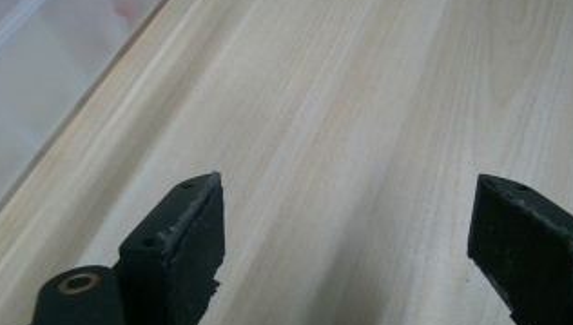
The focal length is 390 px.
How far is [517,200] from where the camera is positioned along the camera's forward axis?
0.080 m

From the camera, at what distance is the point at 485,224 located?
92mm

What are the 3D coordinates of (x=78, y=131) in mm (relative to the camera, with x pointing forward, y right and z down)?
(147, -75, -11)

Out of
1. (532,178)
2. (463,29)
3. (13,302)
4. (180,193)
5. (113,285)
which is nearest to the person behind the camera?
(113,285)

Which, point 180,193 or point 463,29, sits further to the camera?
point 463,29

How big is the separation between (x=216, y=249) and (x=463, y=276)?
0.092 m

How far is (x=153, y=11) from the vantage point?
16.7 centimetres

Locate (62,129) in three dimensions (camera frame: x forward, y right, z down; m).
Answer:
(0.144, -0.079, -0.011)

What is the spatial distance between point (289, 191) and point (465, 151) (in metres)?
0.074

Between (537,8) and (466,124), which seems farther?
(537,8)

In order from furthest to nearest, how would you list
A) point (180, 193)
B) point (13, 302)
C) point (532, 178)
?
1. point (532, 178)
2. point (13, 302)
3. point (180, 193)

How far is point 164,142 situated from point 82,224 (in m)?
0.038

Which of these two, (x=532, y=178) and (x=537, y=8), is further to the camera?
(x=537, y=8)

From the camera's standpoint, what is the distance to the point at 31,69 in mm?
115

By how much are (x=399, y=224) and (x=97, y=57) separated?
0.123 metres

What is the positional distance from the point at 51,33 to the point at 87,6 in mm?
17

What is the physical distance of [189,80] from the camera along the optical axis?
0.523ft

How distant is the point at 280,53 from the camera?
0.553 feet

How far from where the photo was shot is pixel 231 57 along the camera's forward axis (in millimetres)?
166

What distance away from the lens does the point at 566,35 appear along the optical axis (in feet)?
0.617

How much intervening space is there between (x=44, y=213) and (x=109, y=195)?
0.068 ft

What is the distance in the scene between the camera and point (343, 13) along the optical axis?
18.1 centimetres

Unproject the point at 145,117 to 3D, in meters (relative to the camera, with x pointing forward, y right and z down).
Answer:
(0.151, -0.052, -0.017)
